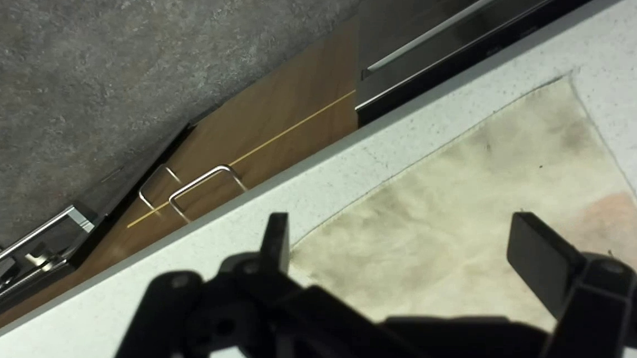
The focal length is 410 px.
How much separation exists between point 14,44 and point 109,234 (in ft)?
3.110

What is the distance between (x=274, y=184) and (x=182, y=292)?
285mm

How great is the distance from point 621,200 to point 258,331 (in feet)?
1.228

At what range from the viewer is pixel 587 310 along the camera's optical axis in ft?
0.297

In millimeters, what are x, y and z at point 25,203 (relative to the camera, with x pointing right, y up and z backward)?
(-1164, -98, -1626)

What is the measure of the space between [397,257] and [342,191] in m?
0.096

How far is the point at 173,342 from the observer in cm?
8.7

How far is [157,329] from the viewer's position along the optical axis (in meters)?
0.091

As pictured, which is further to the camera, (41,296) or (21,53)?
(21,53)

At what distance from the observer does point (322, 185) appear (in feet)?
1.238

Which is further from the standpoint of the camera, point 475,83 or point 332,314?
point 475,83

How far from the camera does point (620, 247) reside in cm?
38.8

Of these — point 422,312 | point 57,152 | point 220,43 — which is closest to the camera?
point 422,312

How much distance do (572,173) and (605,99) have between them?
0.067 metres

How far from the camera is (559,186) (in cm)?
35.8

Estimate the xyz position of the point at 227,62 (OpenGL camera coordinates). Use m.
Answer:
(-0.274, 0.353, -1.230)

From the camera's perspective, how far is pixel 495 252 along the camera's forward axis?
0.401m

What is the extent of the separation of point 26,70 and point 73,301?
1.147 metres

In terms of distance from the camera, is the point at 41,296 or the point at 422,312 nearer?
the point at 422,312

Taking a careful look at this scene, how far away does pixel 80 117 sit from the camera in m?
1.390

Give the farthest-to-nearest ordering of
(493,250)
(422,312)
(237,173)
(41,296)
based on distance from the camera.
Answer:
(41,296) → (237,173) → (422,312) → (493,250)

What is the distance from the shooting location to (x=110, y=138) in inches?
56.22

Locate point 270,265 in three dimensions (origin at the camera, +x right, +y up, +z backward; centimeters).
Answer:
(-1.4, -2.5, -11.9)
